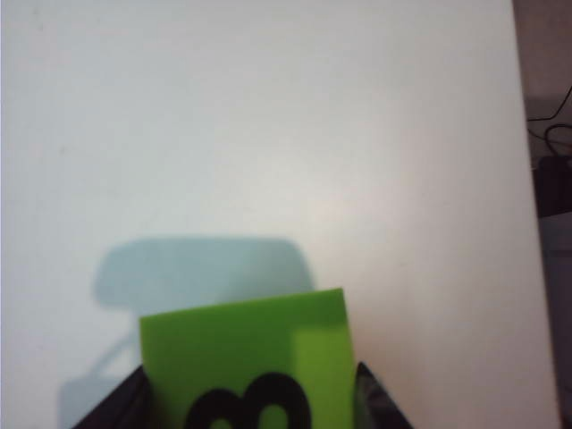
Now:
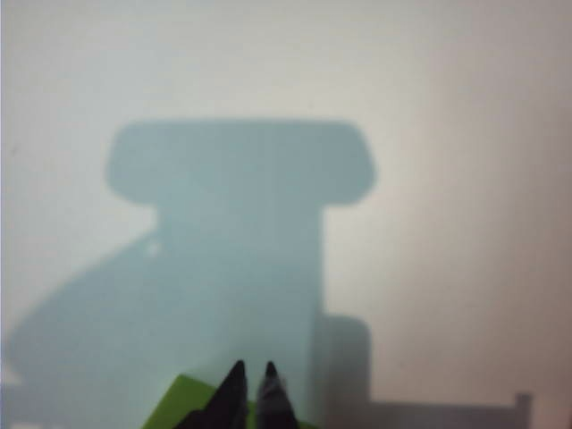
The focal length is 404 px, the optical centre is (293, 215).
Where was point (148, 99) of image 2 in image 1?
[170, 94]
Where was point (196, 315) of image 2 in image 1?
[230, 255]
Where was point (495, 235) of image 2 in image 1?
[443, 146]
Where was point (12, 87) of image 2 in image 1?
[61, 102]
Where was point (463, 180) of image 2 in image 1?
[410, 112]
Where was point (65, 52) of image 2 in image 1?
[102, 71]
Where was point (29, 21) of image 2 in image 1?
[72, 53]
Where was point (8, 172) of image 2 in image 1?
[61, 168]
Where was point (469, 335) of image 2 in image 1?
[445, 226]
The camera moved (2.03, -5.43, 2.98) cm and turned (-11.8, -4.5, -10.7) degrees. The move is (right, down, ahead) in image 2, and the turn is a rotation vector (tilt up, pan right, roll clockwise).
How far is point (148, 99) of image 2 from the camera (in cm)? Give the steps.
Match in image 1: (170, 94)
Lens distortion: small
Corrected for the turn = (170, 94) rotated by (11.8, 4.5, 10.7) degrees = (228, -20)
Parallax in y = -20 - 99 = -119 px
Pixels from centre = -20 - 215 = -235 px
Depth = (focal length * move down - pixels from centre * move ahead) / parallax = (404 * (-5.43) - (-235) * 2.98) / (-119) = (-2193.72 - (-700.3)) / (-119) = -1493.42 / (-119) = 12.5 cm
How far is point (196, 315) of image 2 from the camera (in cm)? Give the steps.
Match in image 1: (230, 255)
Lens distortion: small
Corrected for the turn = (230, 255) rotated by (11.8, 4.5, 10.7) degrees = (263, 163)
Parallax in y = 163 - 315 = -152 px
Pixels from centre = 163 - 215 = -52 px
Depth = (focal length * move down - pixels from centre * move ahead) / parallax = (404 * (-5.43) - (-52) * 2.98) / (-152) = (-2193.72 - (-154.96)) / (-152) = -2038.76 / (-152) = 13.4 cm
